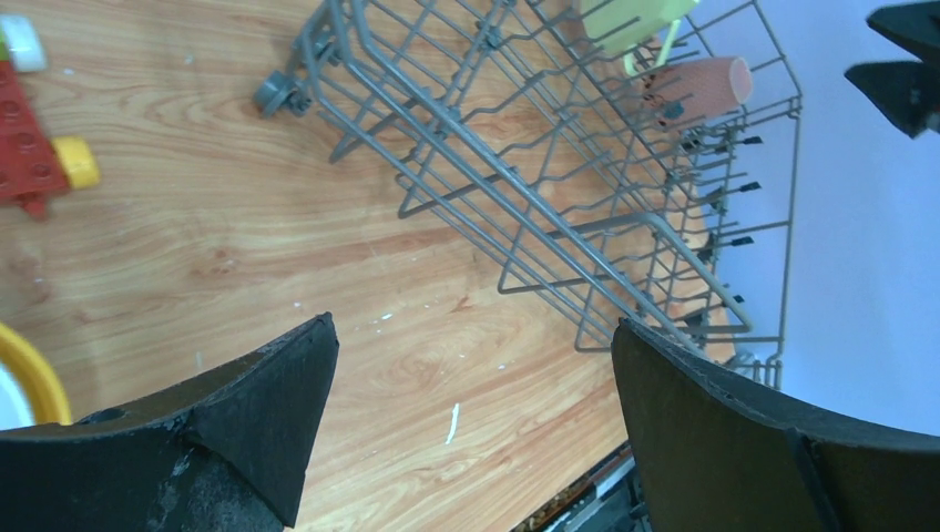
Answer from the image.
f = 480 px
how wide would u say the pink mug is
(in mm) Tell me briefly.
The pink mug is approximately 70mm in width.

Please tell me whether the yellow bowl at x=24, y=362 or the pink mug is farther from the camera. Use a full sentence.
Between the yellow bowl at x=24, y=362 and the pink mug, the more distant from the lens is the pink mug.

